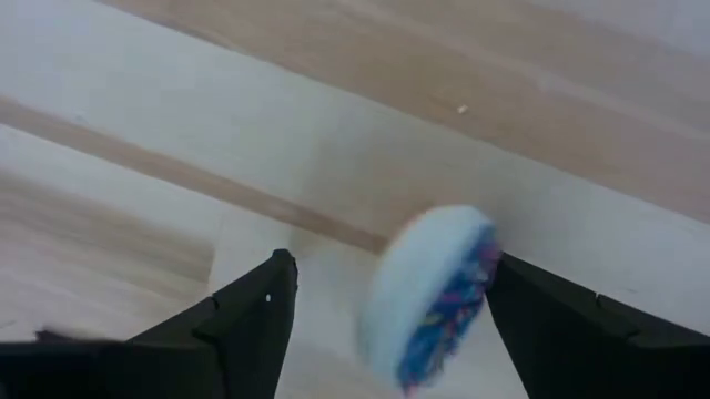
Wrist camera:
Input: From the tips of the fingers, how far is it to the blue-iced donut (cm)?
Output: Approx. 1.8 centimeters
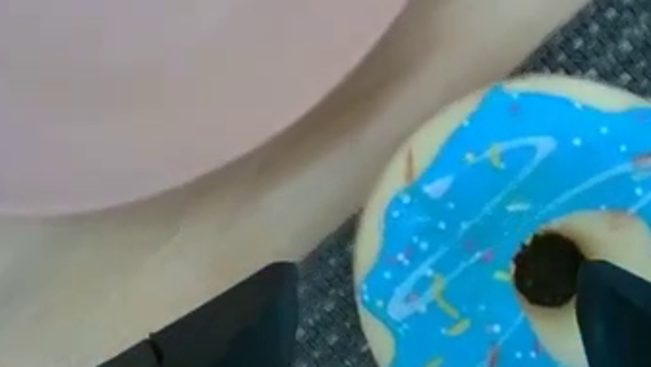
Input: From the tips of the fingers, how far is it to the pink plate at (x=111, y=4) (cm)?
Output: Approx. 10.6 centimeters
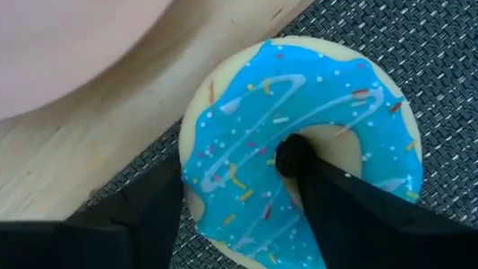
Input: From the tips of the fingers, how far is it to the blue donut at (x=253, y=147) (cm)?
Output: Approx. 2.2 centimeters
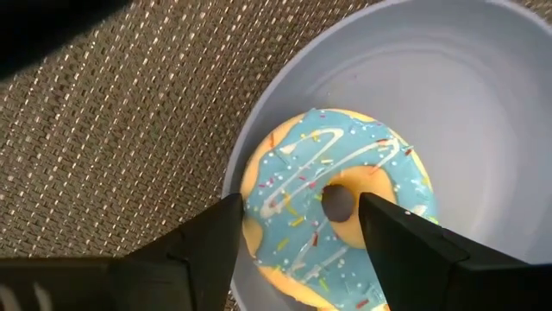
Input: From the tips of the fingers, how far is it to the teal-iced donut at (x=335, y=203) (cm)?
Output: Approx. 1.8 centimeters
